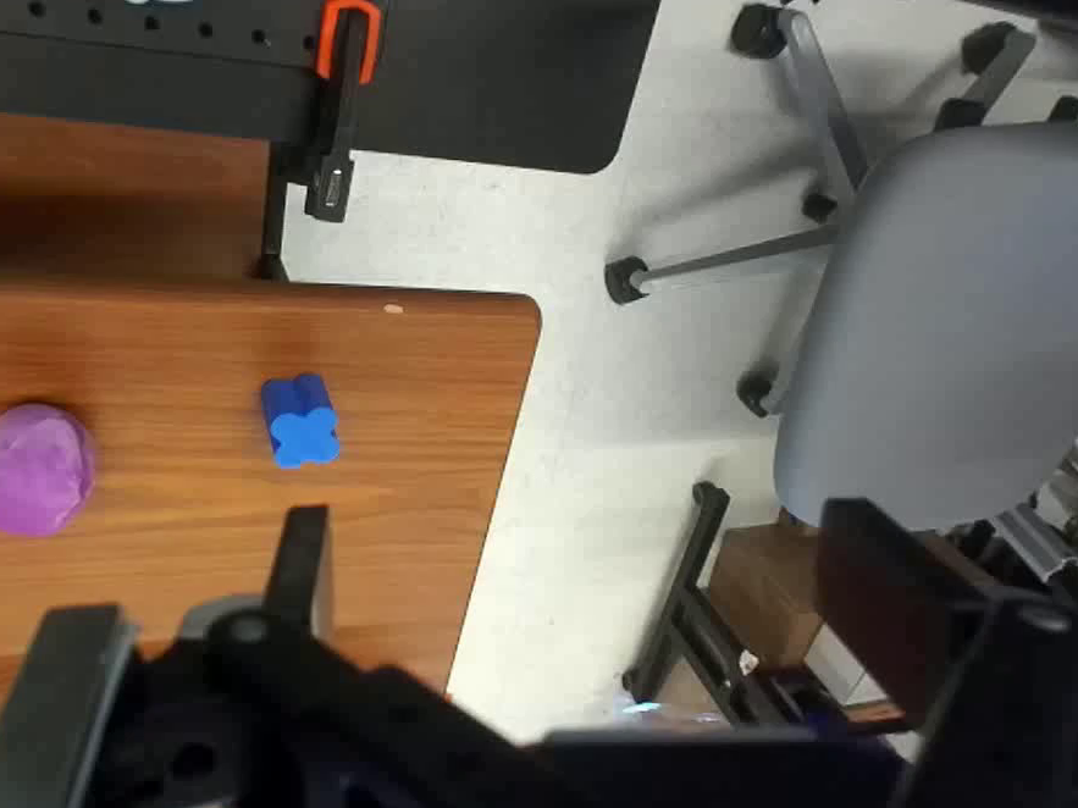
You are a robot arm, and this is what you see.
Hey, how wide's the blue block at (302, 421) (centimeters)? 3.7 cm.
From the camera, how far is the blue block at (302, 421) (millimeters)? 468 mm.
